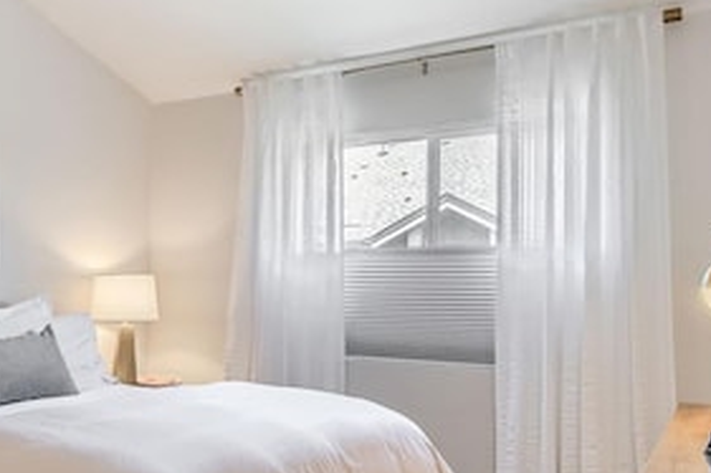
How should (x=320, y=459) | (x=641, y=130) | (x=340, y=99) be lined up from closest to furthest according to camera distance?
1. (x=320, y=459)
2. (x=641, y=130)
3. (x=340, y=99)

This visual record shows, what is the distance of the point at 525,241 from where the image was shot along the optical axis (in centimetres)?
352

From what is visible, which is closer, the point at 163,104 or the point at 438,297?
the point at 438,297

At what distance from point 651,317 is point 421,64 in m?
1.63

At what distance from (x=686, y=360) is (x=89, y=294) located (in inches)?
119

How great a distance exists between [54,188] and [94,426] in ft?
8.13

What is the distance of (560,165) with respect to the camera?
137 inches

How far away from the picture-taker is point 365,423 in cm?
243

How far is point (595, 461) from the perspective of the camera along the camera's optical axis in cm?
327

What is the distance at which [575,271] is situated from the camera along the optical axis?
11.2 feet

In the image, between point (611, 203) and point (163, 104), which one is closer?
point (611, 203)

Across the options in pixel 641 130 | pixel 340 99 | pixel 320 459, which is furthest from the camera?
pixel 340 99

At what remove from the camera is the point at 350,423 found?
2366 mm

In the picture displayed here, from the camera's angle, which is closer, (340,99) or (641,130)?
(641,130)

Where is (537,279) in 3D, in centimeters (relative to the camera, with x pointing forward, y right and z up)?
(348, 78, -20)

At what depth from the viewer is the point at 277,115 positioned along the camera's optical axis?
4175mm

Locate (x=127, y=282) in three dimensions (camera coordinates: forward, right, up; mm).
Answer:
(4109, -1271, -257)

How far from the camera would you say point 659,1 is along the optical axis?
3.36 m

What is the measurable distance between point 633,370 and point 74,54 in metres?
3.30

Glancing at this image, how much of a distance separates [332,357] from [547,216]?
4.17ft

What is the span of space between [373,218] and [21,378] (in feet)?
6.44

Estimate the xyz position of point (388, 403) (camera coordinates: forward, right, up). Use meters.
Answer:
(3.87, 0.15, -0.85)

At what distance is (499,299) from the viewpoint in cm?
353
